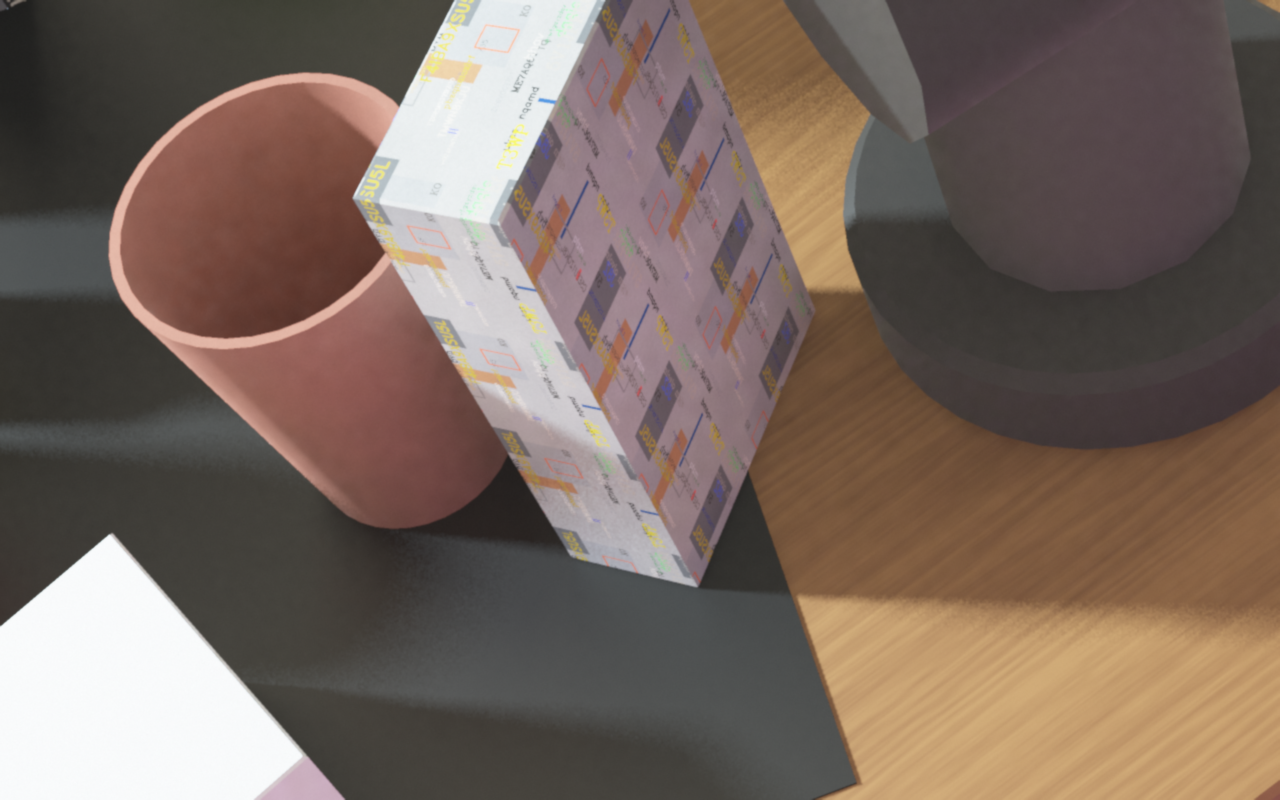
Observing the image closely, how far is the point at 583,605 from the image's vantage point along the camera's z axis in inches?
30.37

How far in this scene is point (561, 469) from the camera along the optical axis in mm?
731

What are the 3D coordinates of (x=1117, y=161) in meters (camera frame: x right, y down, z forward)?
(0.116, -0.058, 0.695)

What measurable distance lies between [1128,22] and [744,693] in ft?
0.667

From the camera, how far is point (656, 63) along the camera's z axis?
26.87 inches

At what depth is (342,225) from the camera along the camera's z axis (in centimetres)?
78.9

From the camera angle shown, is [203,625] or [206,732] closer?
[206,732]

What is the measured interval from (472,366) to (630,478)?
2.05 inches

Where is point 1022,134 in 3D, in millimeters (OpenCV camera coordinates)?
(92, -64, 687)

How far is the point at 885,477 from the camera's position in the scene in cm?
76.7

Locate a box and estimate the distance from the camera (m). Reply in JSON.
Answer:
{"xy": [596, 264], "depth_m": 0.674}

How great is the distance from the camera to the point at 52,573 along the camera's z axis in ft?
2.716

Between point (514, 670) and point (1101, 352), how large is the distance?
0.178 metres

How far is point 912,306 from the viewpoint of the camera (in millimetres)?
752

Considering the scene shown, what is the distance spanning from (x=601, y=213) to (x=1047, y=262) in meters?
0.129

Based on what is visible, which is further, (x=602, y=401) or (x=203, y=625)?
(x=203, y=625)

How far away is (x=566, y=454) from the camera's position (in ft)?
2.367
